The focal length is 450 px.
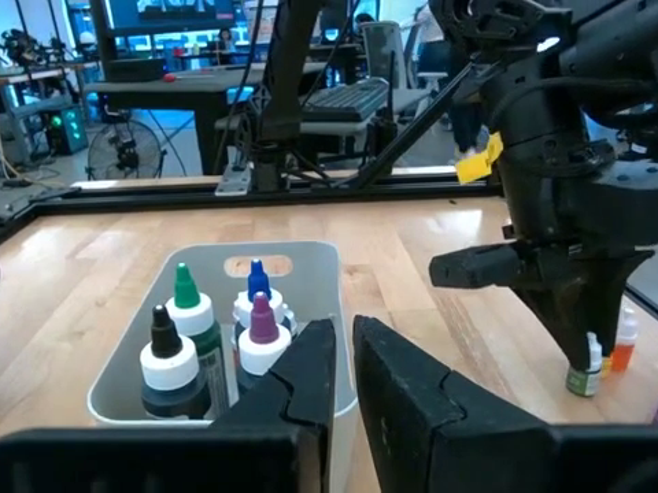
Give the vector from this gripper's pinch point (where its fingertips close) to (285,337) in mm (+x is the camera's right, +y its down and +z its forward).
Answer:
(-25, 27, 121)

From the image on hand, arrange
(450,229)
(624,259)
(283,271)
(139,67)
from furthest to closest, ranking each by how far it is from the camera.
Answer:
(139,67) > (450,229) > (283,271) > (624,259)

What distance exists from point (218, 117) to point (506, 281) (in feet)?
3.047

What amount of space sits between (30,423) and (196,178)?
55.0 centimetres

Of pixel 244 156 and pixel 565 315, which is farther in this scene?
pixel 244 156

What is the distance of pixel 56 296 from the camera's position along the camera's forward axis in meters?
0.455

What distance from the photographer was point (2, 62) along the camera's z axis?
363.2 cm

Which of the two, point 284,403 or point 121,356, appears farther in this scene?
point 121,356

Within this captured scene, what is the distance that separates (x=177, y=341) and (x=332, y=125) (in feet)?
2.602

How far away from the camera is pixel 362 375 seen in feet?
0.311

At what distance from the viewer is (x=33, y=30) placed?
3744 millimetres

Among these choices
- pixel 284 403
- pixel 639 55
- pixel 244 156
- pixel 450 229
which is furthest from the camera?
pixel 244 156

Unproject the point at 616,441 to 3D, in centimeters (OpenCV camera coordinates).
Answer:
(2.3, 1.6, 3.7)

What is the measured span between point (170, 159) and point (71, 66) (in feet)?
5.130

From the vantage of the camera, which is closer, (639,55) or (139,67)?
(639,55)

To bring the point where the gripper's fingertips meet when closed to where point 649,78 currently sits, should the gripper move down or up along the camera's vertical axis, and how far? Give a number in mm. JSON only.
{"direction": "up", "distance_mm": 104}

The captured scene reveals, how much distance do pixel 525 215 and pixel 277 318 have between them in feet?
0.555

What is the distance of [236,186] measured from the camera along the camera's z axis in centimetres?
70.9

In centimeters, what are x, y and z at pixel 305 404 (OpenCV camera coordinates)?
(-0.4, 2.3, 6.4)

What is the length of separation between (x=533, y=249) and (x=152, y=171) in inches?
133.16

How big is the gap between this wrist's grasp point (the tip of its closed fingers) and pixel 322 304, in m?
0.291

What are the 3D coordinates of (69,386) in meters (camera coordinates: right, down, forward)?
(-0.205, 0.111, 0.334)

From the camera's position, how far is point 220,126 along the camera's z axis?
1.056 metres

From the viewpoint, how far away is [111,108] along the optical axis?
1.187 meters

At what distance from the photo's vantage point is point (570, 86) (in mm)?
257

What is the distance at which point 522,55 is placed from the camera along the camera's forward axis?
0.908 feet

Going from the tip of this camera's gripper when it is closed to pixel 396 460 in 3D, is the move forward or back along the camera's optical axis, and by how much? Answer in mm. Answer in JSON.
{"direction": "back", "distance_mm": 34}
